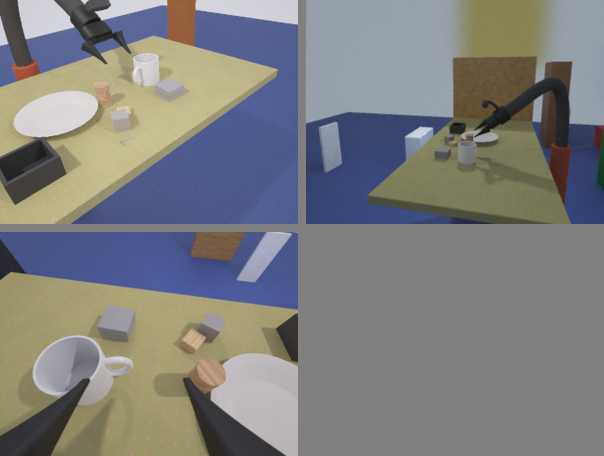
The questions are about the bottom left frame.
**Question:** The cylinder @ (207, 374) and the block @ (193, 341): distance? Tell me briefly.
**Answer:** roughly 97 mm

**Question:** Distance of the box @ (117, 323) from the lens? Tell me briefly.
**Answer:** I'd estimate 251 mm.

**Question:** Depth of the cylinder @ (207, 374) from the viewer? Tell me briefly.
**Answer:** Roughly 172 mm from the viewpoint.

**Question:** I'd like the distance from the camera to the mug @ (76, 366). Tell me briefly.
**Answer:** Close to 231 mm.

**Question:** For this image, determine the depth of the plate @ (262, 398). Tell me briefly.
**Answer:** It's 218 mm away.

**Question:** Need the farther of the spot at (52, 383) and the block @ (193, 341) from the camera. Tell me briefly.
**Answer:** The block @ (193, 341), I'd say.

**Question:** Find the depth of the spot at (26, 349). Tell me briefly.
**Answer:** Close to 251 mm.

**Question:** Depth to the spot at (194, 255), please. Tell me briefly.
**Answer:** Looks like 2367 mm.

